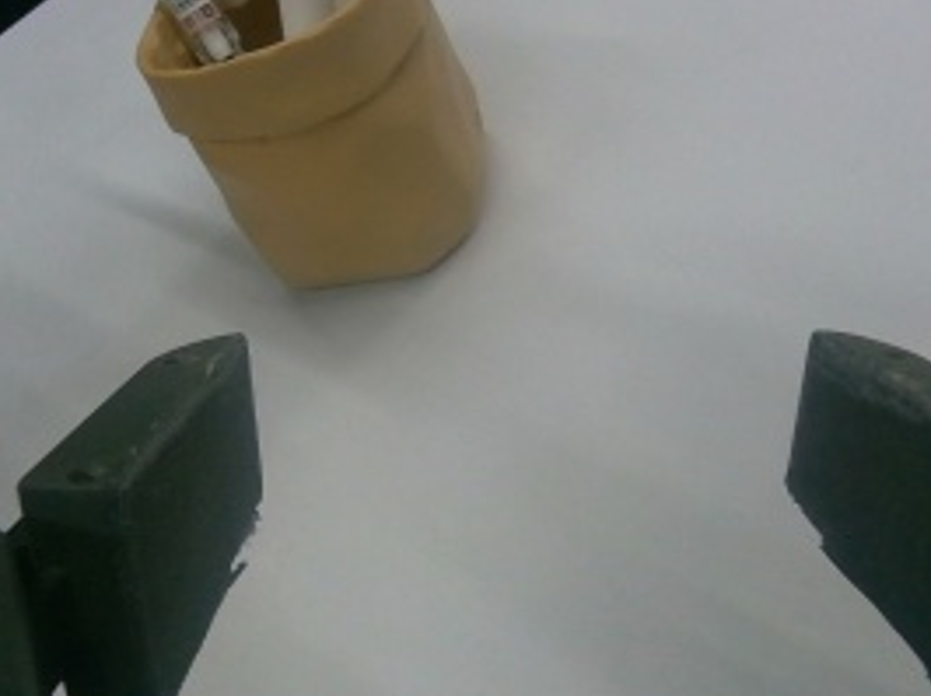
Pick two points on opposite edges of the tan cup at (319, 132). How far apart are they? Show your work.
True size ≈ 7.0 cm
Edge pixels: (209, 164), (469, 91)
Apparent size = sqrt((469 - 209)^2 + (164 - 91)^2) = 270 px
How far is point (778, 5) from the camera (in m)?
0.243
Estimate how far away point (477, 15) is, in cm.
29.1
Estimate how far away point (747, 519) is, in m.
0.152
